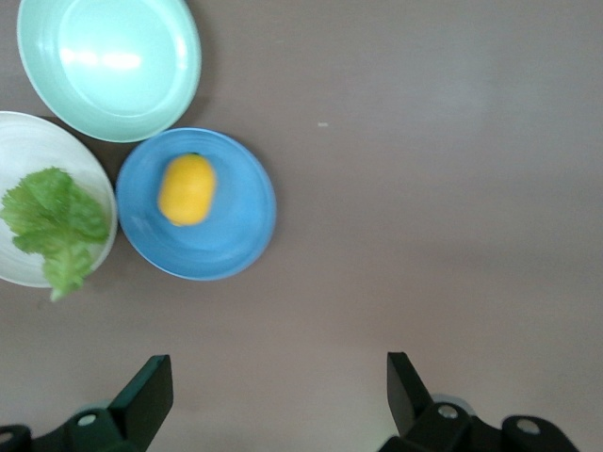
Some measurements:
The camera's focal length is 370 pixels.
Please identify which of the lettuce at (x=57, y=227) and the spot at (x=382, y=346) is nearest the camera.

The lettuce at (x=57, y=227) is closer to the camera.

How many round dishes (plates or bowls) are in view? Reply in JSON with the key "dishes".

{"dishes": 3}

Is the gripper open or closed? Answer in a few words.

It is open.

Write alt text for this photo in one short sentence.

A lemon and a piece of lettuce sit on round dishes on a grey-brown surface, with black gripper fingers at the bottom edge.

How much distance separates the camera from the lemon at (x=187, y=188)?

Depth: 41.2 cm.

